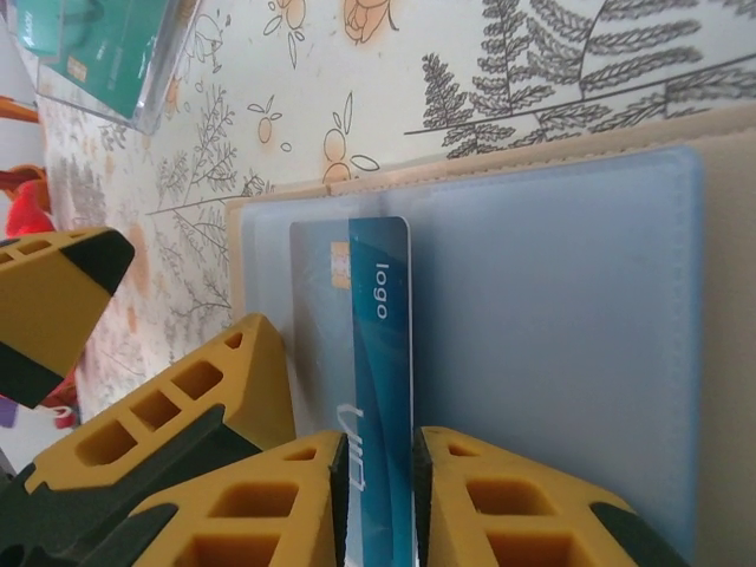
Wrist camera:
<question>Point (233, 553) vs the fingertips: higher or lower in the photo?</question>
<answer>lower</answer>
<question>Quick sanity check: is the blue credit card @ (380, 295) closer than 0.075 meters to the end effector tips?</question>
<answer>yes</answer>
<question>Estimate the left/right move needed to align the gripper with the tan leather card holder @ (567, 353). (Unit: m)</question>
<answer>right: 0.03</answer>
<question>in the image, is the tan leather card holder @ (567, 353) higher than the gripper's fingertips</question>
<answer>yes</answer>
